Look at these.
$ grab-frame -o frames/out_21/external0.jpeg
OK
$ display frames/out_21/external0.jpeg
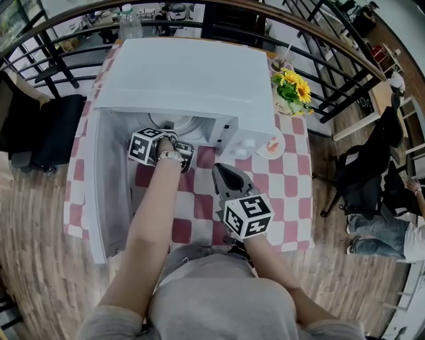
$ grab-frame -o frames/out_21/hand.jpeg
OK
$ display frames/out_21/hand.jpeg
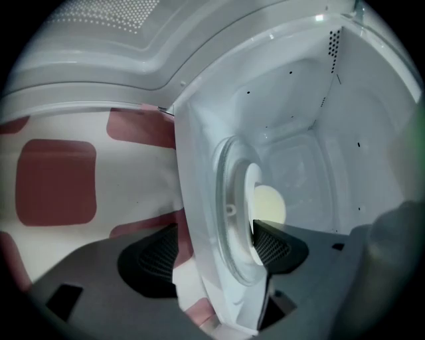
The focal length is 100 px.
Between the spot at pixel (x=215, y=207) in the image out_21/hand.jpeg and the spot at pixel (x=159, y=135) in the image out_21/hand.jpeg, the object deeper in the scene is the spot at pixel (x=159, y=135) in the image out_21/hand.jpeg.
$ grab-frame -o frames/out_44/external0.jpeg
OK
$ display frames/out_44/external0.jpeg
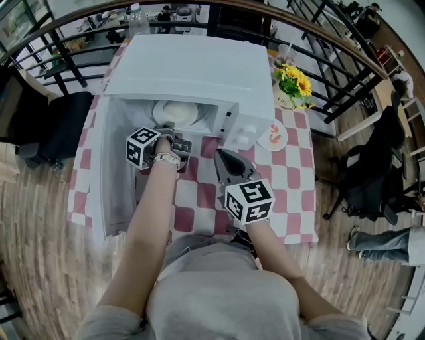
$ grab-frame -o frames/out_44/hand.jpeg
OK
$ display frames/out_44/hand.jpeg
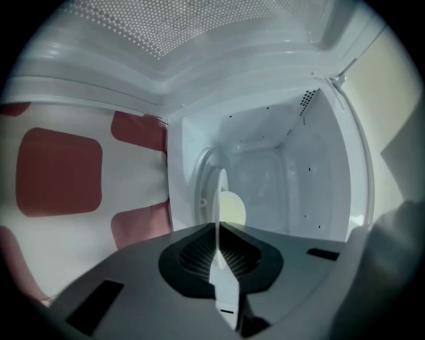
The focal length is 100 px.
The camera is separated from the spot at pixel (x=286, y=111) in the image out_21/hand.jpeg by 6.3 inches.
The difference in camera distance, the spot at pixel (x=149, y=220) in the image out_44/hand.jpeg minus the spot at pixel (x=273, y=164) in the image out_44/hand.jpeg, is -7.7 inches.
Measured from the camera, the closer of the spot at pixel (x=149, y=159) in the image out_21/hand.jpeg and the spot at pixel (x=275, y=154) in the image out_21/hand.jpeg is the spot at pixel (x=149, y=159) in the image out_21/hand.jpeg.
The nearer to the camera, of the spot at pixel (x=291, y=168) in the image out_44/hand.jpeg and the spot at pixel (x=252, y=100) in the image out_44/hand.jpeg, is the spot at pixel (x=252, y=100) in the image out_44/hand.jpeg.
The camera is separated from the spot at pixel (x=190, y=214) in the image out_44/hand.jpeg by 4.5 inches.
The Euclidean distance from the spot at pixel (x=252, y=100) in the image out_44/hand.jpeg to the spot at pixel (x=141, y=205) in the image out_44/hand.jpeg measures 7.3 inches.
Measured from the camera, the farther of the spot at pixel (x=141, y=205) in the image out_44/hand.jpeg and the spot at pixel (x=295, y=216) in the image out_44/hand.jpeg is the spot at pixel (x=295, y=216) in the image out_44/hand.jpeg.
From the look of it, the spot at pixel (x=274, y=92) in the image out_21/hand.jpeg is 4.3 inches from the camera.
